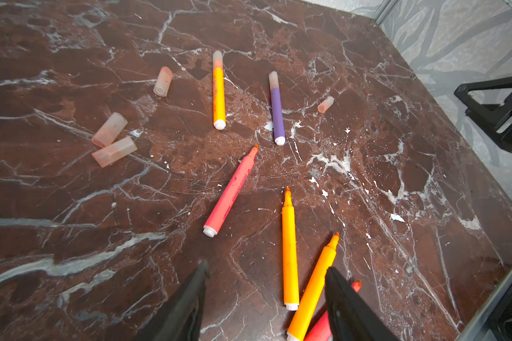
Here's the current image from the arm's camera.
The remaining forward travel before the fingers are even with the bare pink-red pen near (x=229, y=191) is 0.12 m.
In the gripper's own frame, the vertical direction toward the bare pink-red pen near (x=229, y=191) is down.
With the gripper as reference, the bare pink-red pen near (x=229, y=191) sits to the left.
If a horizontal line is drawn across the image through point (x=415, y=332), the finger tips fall above it.
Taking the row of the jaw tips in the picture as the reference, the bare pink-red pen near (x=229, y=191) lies above it.
